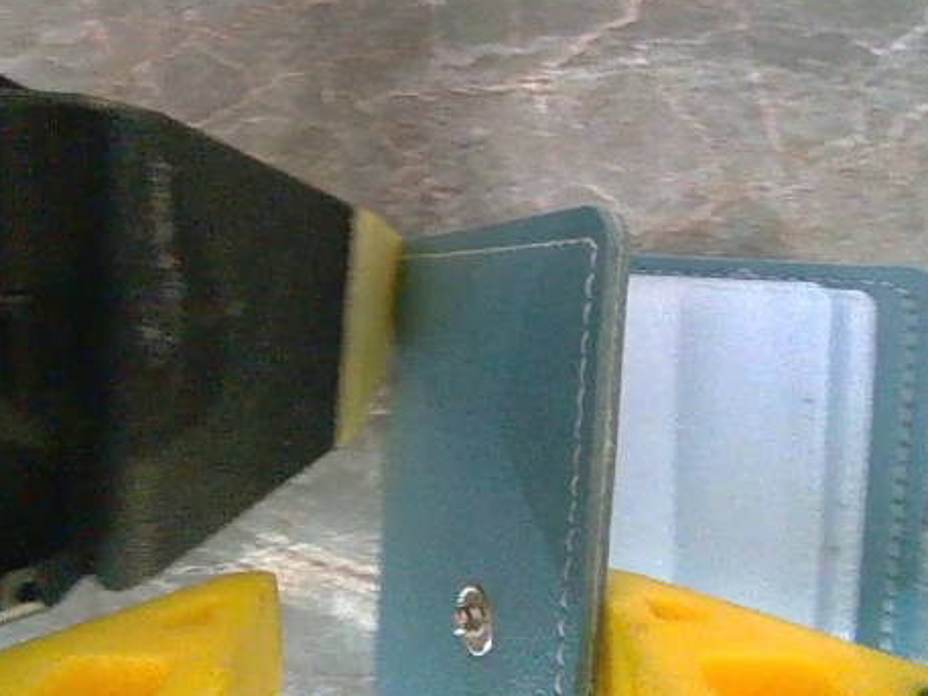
Query: I need the distance between the fingertips and the card holder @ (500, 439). No need to be exact. Tell me briefly.
Result: It's 2 cm.
Query: gap between jaw tips and the shiny metal snap? No need to be exact. Tell me briefly.
Result: 1 cm, roughly.
